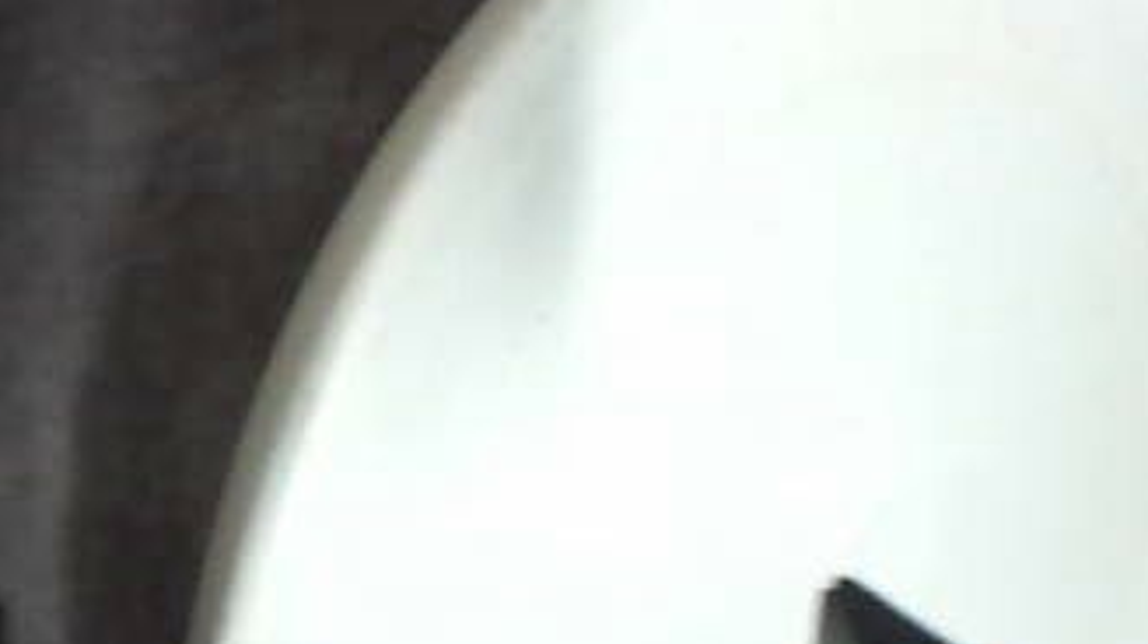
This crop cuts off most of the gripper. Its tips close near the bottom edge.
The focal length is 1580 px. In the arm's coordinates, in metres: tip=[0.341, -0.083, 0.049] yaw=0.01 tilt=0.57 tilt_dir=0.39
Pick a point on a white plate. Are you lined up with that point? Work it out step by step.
White plate: at (960, 194)
Where the gripper would land: (305, 552)
Gap right in the image ~ 0.086 m
Gap up in the image ~ 0.026 m
Image right, in the arm's axes = (cos(yaw), sin(yaw)) = (cos(0.01), sin(0.01)) = (1.000, 0.010)
Image up, in the arm's axes = (-sin(yaw), cos(yaw)) = (-0.010, 1.000)
Move = gap right * image right + gap up * image up = 0.086 * (1.000, 0.010) + 0.026 * (-0.010, 1.000) = (0.086, 0.027) m
New position = tip + move = (0.341, -0.083) + (0.086, 0.027) = (0.427, -0.056) m
Distance to move = sqrt(0.086**2 + 0.027**2) = 0.090 m
Lined up (within 0.02 m)? 0.090 >= 0.02, so no
